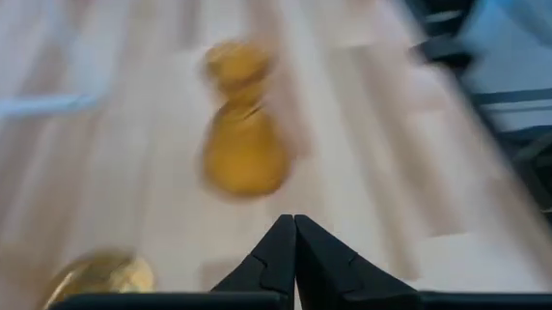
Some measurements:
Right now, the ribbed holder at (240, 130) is 115 millimeters from the gripper tips.
